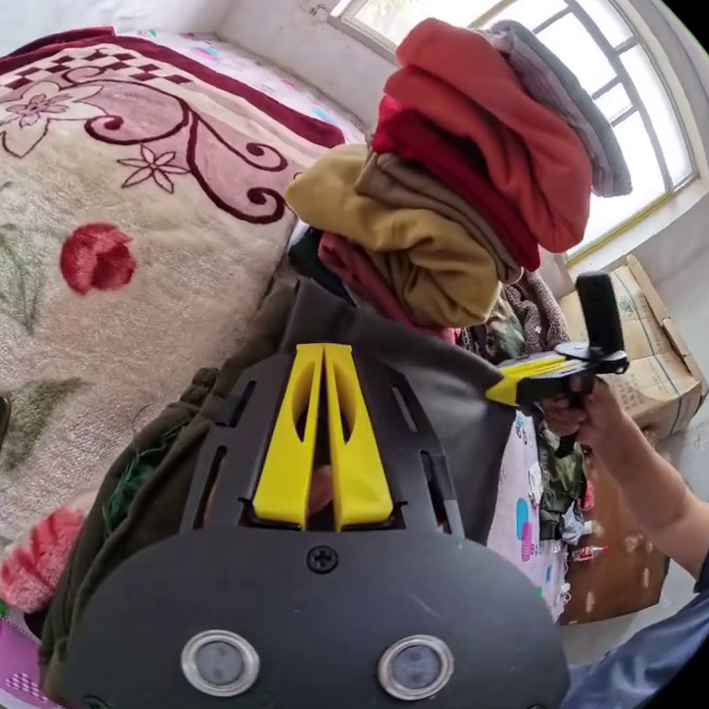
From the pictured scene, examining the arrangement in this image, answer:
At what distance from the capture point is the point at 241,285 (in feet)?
1.06

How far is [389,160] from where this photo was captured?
0.886ft

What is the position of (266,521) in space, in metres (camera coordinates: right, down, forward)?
(-0.021, 0.042, 0.060)

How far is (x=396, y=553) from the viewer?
1.96 inches

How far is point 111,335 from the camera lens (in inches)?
7.54

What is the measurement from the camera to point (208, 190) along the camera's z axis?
337 millimetres

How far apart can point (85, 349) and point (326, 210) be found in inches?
12.56

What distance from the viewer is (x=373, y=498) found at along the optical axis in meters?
0.07

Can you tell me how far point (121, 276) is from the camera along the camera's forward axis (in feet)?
0.70

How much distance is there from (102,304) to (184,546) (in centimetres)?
27.0

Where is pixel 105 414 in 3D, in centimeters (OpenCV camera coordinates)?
(-20.8, 5.3, 16.8)

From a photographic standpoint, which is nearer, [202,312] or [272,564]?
[272,564]

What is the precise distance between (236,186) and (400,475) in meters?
0.48

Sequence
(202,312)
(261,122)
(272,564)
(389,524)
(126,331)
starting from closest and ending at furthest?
(272,564), (389,524), (126,331), (202,312), (261,122)

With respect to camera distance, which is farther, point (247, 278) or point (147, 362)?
point (247, 278)

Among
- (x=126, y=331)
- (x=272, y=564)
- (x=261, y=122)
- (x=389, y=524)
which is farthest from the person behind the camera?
(x=261, y=122)

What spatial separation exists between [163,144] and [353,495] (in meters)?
0.54

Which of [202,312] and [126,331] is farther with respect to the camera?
[202,312]

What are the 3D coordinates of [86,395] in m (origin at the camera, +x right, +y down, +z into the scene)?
(-0.223, 0.036, 0.159)

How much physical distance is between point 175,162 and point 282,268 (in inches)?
10.05

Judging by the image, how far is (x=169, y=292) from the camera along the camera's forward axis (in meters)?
0.25

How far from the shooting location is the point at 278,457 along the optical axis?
0.239ft

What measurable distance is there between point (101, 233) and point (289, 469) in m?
0.34
